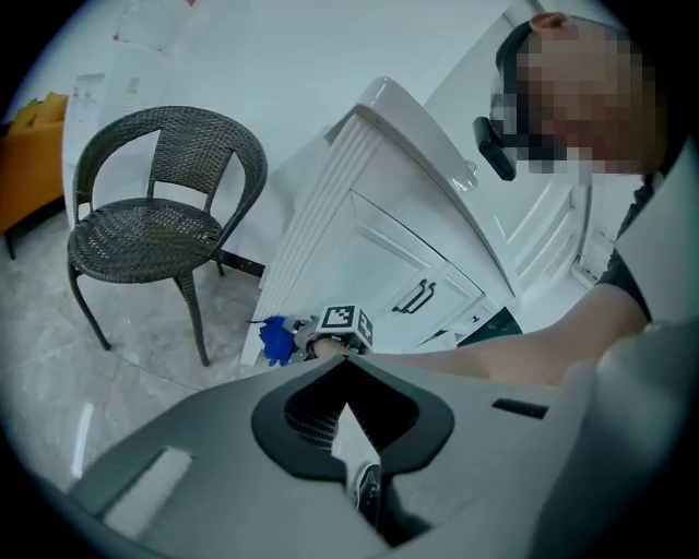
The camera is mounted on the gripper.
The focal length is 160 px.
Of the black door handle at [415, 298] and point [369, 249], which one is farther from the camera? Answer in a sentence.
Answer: Out of point [369, 249] and the black door handle at [415, 298], the one further from the camera is the black door handle at [415, 298].
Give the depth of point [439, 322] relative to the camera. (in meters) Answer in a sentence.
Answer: The scene depth at point [439, 322] is 0.567 metres.
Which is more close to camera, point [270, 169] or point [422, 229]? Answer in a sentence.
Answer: Of the two, point [270, 169] and point [422, 229], the one nearest the camera is point [422, 229].
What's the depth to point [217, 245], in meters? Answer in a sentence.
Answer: Point [217, 245] appears at a camera distance of 0.324 metres.
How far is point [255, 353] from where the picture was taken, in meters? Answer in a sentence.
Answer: The distance from the camera to point [255, 353] is 0.471 metres.
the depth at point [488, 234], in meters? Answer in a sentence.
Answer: Along the camera's viewing axis, point [488, 234] is 0.297 metres out.
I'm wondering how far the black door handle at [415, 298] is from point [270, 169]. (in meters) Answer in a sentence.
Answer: Taking depth into account, point [270, 169] and the black door handle at [415, 298] are 0.716 metres apart.
